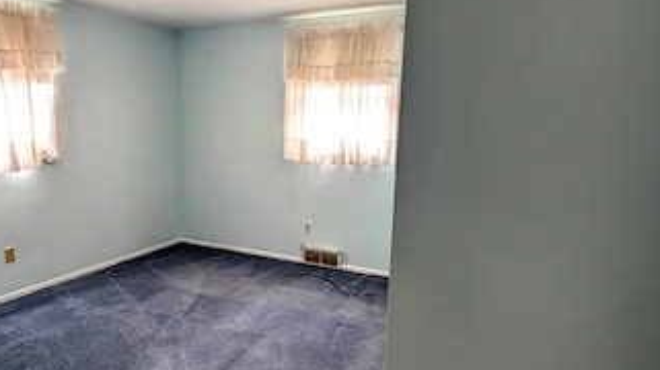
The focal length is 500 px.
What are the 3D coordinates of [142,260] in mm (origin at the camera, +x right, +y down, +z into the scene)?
(-1665, 659, 4152)

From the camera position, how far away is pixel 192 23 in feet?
13.8

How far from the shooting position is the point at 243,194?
14.8 ft

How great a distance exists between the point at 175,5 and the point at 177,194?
1857 mm

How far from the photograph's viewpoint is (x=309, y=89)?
409 centimetres

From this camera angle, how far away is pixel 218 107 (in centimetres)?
447

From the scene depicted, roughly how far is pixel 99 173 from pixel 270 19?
188 centimetres

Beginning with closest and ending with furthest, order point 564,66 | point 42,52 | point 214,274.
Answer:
point 564,66 < point 42,52 < point 214,274

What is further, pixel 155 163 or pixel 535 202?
pixel 155 163

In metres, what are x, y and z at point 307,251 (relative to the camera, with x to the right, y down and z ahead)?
(-0.23, 0.58, 4.31)

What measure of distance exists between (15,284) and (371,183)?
2.75 metres

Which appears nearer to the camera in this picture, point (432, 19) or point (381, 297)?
point (432, 19)

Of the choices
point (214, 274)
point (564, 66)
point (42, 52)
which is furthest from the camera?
point (214, 274)

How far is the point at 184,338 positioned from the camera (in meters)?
2.79

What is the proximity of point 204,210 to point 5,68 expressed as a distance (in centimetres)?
219

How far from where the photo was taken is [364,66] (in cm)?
387

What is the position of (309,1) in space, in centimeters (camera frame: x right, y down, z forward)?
(-18, -127, 355)

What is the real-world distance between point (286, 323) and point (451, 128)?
2.41 metres

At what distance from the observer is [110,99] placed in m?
3.81

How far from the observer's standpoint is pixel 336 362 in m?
2.66

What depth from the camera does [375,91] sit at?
391 centimetres

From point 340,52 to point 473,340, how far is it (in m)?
3.22

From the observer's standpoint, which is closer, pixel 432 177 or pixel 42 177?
pixel 432 177
